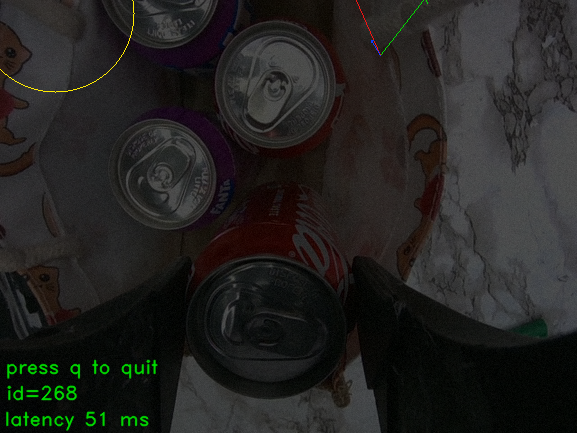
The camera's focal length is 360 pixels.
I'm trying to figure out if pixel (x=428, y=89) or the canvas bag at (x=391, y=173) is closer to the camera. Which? pixel (x=428, y=89)
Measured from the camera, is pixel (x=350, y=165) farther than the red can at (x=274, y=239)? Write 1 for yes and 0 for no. 1
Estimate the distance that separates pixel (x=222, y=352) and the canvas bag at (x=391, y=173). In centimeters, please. 11.0
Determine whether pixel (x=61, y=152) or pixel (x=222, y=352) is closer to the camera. pixel (x=222, y=352)
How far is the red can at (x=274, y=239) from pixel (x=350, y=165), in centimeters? 12.3
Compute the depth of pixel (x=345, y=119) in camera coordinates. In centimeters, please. 23.2
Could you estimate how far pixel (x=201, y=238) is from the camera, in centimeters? 29.4
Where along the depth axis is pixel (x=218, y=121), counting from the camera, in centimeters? 18.0
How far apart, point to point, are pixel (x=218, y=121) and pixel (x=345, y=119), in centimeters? 9.0
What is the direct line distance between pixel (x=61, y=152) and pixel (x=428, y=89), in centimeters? 17.1
